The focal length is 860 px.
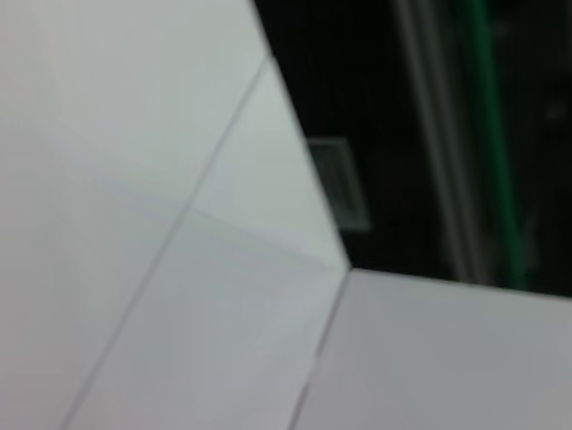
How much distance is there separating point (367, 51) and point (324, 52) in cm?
16.7

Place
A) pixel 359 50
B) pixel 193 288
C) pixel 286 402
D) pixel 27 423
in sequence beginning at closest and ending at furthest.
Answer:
pixel 27 423
pixel 193 288
pixel 286 402
pixel 359 50

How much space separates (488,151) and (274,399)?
2.251 m

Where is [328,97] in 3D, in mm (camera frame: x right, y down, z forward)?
(173, -471, 3433)

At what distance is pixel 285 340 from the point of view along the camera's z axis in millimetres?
1129

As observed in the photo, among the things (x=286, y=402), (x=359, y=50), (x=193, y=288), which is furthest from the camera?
(x=359, y=50)

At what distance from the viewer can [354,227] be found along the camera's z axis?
4.016 meters

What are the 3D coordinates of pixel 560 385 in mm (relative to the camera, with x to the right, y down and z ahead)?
(356, 222, 1128)

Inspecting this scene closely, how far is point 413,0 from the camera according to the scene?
264.5 centimetres

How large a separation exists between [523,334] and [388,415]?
0.716ft

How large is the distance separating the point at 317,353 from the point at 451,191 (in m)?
2.041

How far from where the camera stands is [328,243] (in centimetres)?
124.7

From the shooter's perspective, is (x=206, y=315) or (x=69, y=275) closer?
(x=69, y=275)

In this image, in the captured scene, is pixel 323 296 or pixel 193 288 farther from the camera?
pixel 323 296

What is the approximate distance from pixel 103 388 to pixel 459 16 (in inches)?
89.24

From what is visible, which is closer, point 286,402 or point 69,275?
point 69,275

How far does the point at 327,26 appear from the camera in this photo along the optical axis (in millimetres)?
3150

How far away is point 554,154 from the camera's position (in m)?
3.601

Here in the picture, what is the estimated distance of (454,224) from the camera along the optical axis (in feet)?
10.924

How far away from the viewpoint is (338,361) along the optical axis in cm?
122.7

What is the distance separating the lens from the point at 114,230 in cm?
75.9

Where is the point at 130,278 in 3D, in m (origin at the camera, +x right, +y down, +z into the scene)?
(-0.142, 0.058, 0.789)

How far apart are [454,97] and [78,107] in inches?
93.10
